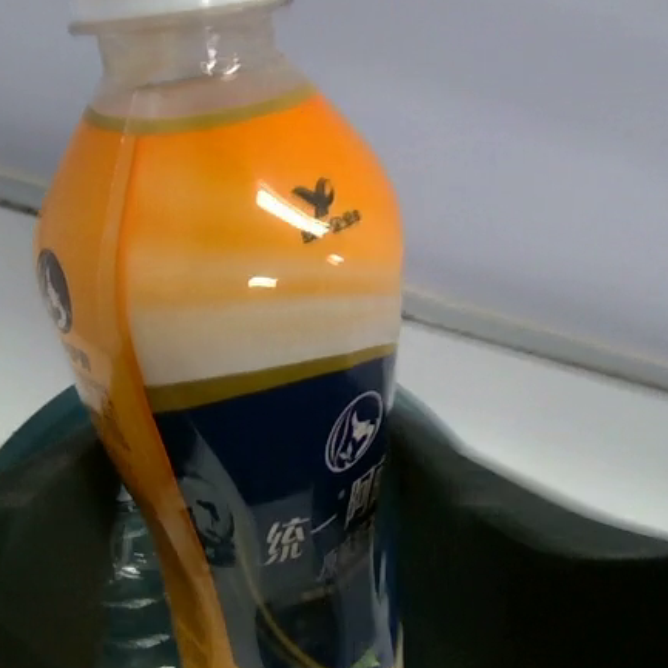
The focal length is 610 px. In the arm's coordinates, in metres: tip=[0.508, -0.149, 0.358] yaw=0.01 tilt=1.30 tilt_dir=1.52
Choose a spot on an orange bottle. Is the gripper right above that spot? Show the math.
Orange bottle: pixel (219, 236)
Where the gripper would land: (256, 419)
Error right in the image ~ -0.019 m
Error up in the image ~ 0.007 m
Image right, in the arm's axes = (cos(yaw), sin(yaw)) = (cos(0.01), sin(0.01)) = (1.000, 0.010)
Image up, in the arm's axes = (-sin(yaw), cos(yaw)) = (-0.010, 1.000)
Move = error right * image right + error up * image up = -0.019 * (1.000, 0.010) + 0.007 * (-0.010, 1.000) = (-0.019, 0.007) m
Target = tip + move = (0.508, -0.149) + (-0.019, 0.007) = (0.489, -0.142) m
Length of the move = sqrt((-0.019)**2 + 0.007**2) = 0.02025 m
Lined up (within 0.02 m)? 0.02025 >= 0.02, so no
